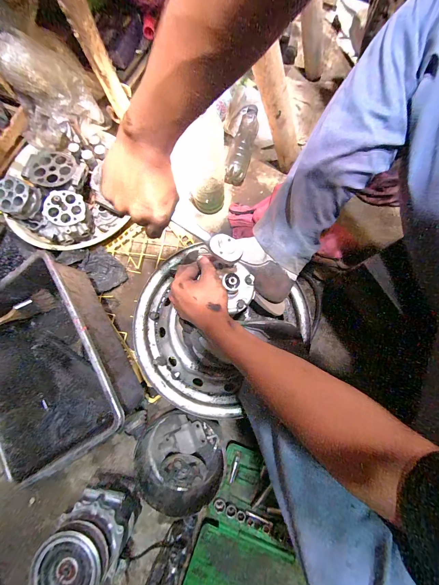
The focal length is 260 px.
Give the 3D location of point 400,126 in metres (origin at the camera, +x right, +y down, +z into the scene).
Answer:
(0.264, -0.242, 0.376)

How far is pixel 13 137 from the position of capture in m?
0.701

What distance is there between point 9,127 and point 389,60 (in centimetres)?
86.4

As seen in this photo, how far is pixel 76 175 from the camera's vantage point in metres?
0.653

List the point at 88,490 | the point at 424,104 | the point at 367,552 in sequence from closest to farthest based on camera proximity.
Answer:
the point at 367,552, the point at 424,104, the point at 88,490

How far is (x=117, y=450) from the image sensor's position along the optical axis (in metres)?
0.609

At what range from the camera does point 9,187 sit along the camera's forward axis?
2.085ft

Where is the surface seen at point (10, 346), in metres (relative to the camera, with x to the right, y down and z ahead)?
(-0.481, 0.124, 0.592)

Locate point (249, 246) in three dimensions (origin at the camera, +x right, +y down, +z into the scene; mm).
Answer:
(57, -87, 484)

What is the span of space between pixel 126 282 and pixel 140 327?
20.6 cm

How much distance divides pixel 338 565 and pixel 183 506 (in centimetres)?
42.5

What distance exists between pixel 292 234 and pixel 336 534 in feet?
1.242

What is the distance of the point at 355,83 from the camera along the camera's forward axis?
14.90 inches

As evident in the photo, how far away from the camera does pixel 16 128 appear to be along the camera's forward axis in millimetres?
690

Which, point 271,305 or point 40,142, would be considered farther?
point 40,142

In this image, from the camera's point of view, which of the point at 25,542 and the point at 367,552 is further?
the point at 25,542

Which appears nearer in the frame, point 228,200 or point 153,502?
point 153,502

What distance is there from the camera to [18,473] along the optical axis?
0.493 meters

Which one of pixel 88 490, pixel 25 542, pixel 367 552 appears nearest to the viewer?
pixel 367 552

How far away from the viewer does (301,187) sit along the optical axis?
42.9 centimetres

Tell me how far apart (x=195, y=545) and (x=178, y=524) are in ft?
0.170

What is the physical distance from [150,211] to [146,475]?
569 mm

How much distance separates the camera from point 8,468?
1.627ft
